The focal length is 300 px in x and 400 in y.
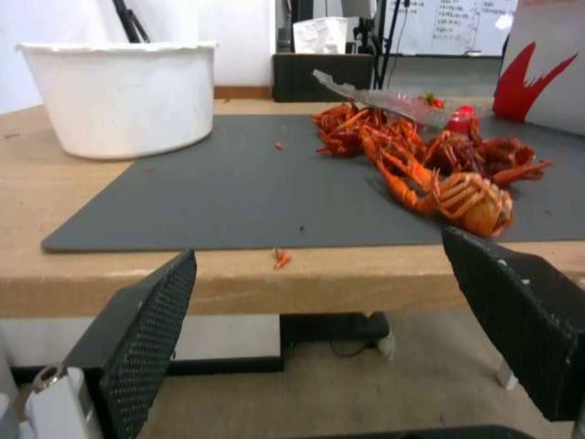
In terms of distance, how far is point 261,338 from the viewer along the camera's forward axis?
1.106 m

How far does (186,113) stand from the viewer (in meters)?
0.360

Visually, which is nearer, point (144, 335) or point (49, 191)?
point (144, 335)

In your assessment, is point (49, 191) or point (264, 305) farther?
point (49, 191)

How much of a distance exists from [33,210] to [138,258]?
135 millimetres

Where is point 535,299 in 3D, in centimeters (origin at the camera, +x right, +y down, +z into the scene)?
(6.1, 1.4, 7.3)

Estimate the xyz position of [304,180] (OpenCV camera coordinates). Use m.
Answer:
(0.014, -0.031, 0.293)

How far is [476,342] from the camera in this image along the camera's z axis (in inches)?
48.91

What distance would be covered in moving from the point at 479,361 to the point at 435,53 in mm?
1996

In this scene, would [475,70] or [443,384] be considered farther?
[475,70]

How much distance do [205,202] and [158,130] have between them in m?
0.136

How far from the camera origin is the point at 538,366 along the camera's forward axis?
0.238 feet

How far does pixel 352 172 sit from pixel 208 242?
0.547ft

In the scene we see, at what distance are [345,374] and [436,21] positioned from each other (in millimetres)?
2273

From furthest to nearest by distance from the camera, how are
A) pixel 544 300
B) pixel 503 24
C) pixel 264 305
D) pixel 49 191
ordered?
pixel 503 24 > pixel 49 191 > pixel 264 305 > pixel 544 300

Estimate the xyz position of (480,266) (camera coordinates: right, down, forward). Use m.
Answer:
(0.061, 0.011, 0.095)

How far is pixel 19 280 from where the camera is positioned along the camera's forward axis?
0.181 m

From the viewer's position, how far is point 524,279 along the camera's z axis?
0.261ft

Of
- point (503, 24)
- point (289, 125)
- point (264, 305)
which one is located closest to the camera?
point (264, 305)

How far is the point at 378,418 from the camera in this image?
3.256 ft

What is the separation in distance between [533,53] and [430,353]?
951 millimetres

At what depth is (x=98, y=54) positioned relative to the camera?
28.6 centimetres

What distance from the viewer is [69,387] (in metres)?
0.063
